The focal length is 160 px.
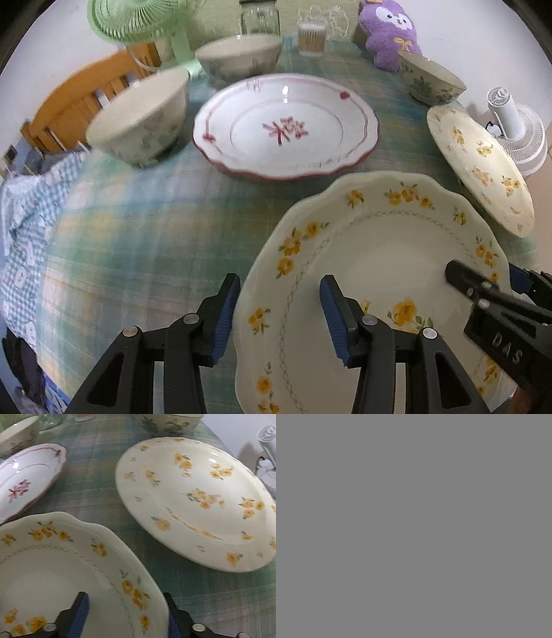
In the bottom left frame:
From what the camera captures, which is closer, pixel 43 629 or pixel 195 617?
pixel 43 629

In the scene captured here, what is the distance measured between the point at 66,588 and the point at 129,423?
0.357 meters

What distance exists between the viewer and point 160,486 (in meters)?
0.183

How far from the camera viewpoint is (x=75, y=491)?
0.624 feet

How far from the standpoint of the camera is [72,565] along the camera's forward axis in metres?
0.117

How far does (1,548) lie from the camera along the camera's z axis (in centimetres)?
11.2

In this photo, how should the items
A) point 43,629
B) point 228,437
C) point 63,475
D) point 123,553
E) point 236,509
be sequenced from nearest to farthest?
point 43,629 < point 123,553 < point 236,509 < point 63,475 < point 228,437

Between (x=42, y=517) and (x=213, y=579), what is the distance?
0.163 metres

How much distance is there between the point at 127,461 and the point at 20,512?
0.411 feet

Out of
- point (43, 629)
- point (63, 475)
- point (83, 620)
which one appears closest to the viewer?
point (43, 629)

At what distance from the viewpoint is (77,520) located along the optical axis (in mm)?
119

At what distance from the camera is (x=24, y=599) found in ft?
0.340

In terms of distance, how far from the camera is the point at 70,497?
7.28 inches

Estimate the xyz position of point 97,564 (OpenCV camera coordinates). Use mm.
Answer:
(-30, 28, 114)

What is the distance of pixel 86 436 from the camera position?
0.922 ft

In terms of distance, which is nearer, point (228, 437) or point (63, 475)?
point (63, 475)

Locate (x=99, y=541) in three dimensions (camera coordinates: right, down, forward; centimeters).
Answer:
(-2.7, 1.1, 11.1)

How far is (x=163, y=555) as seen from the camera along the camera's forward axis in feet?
0.480

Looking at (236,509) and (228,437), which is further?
(228,437)

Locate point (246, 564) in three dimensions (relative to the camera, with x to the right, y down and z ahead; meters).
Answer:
(0.090, 0.027, 0.109)

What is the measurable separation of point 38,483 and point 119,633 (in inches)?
8.36

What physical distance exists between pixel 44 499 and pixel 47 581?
0.119 m

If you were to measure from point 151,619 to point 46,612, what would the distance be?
0.279ft
